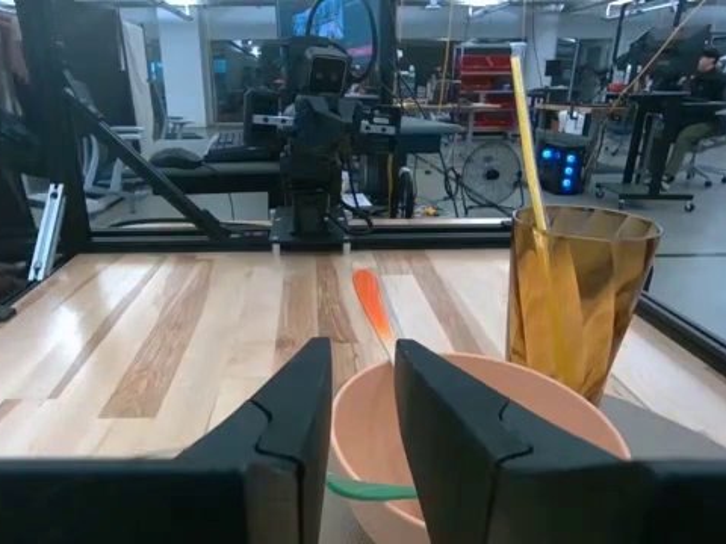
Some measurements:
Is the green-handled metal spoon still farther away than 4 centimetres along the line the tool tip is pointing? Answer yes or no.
yes
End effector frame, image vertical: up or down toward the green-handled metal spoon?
down
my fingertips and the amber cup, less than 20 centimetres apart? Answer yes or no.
no
